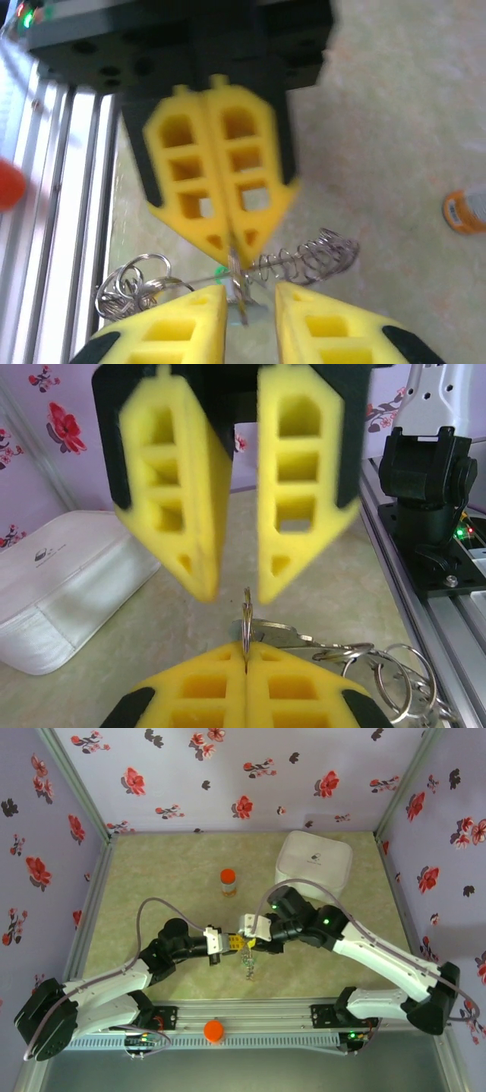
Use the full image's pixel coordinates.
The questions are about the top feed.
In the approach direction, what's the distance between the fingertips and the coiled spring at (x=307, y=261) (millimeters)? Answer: Still 177 millimeters.
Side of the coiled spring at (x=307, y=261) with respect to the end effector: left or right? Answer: Looks like right.
